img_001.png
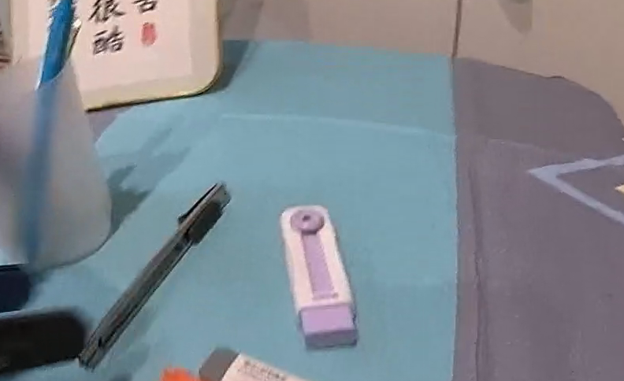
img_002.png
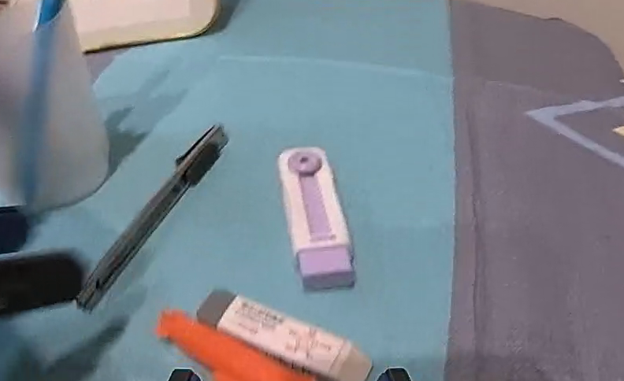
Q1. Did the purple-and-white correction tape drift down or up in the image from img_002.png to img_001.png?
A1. down

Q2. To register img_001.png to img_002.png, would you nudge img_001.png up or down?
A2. up

